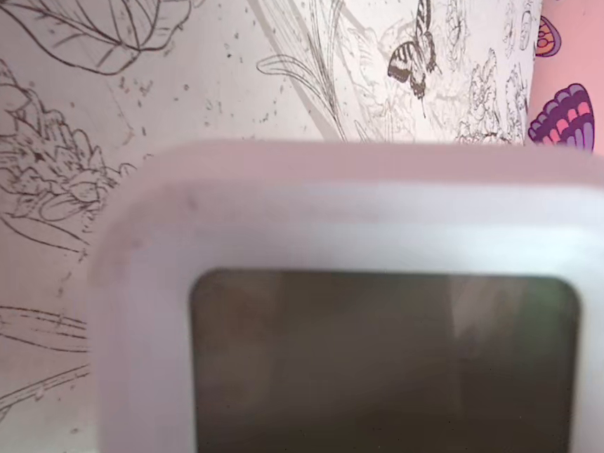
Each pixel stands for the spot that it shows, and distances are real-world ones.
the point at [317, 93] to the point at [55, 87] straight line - 0.129 meters
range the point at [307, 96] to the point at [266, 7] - 0.043 meters
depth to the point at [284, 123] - 0.232 meters
